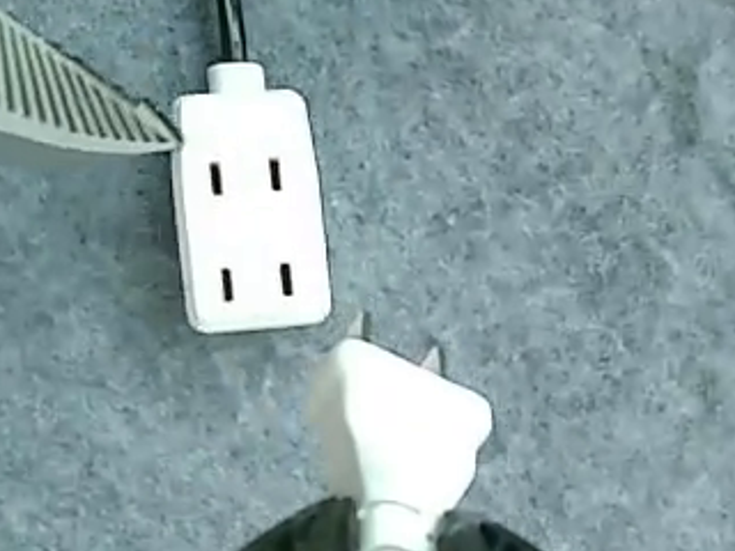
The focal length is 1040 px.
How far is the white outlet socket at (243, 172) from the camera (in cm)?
22.8
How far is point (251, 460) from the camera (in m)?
0.246
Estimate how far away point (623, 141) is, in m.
0.261
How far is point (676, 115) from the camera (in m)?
0.262
